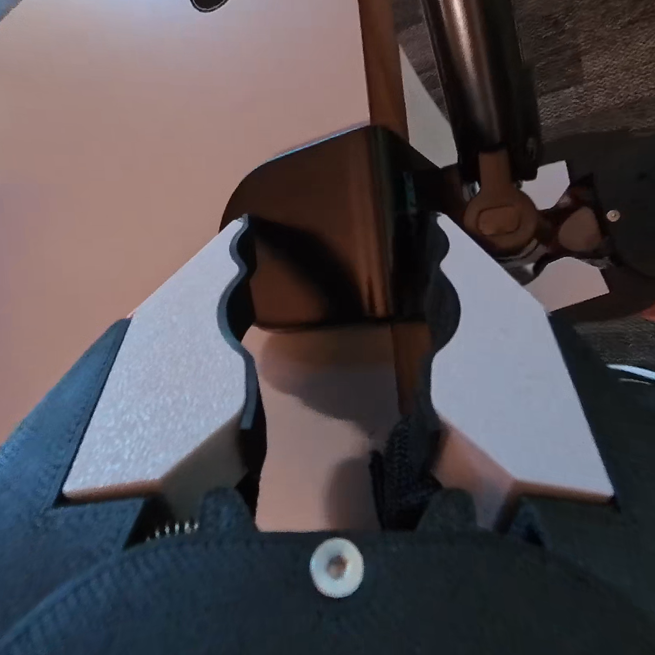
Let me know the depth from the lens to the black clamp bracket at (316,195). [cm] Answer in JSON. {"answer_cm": 14}
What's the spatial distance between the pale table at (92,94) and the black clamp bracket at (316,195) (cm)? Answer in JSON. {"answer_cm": 17}
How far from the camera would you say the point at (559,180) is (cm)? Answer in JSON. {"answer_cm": 22}
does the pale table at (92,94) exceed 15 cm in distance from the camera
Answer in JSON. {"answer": true}
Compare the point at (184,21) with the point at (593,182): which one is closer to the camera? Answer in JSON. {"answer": "point at (184,21)"}
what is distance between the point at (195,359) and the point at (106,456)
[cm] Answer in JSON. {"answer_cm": 2}
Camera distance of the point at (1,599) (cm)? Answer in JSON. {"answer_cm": 6}
